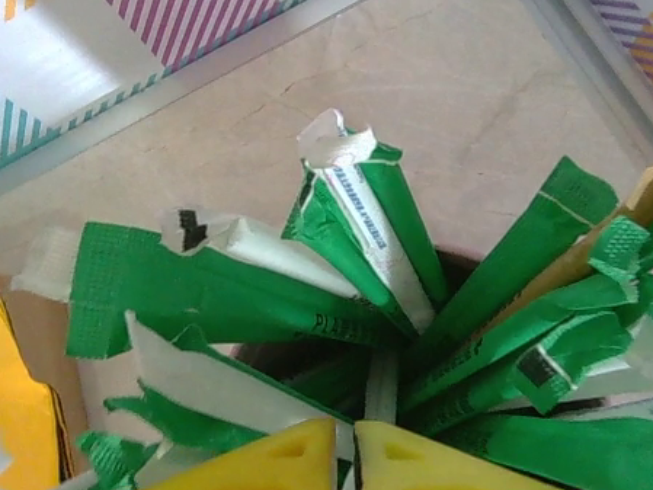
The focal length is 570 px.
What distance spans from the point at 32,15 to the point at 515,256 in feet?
0.97

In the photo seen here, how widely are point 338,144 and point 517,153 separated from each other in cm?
25.0

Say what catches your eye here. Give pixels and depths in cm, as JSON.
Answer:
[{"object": "thin white-wrapped straw", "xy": [380, 393], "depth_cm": 14.7}]

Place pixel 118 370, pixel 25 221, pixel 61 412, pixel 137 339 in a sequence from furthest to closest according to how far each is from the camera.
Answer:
pixel 25 221
pixel 118 370
pixel 61 412
pixel 137 339

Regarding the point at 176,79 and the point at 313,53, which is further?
the point at 176,79

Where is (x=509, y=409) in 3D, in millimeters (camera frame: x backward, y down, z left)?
(-124, 36, -40)

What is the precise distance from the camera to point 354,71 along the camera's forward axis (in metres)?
0.34

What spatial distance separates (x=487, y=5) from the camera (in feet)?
1.10

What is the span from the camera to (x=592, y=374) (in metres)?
0.12

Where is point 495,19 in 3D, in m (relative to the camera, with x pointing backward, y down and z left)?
(-0.333, -0.134, -0.100)

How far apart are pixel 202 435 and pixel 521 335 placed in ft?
0.21

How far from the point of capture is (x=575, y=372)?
0.346 feet

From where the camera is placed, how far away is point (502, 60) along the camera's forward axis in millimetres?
326

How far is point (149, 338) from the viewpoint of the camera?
0.321 ft

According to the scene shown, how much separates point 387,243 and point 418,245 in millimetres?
12

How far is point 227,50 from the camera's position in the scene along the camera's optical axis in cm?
38.0

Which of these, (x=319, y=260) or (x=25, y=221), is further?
(x=25, y=221)

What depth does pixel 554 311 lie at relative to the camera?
0.11 metres
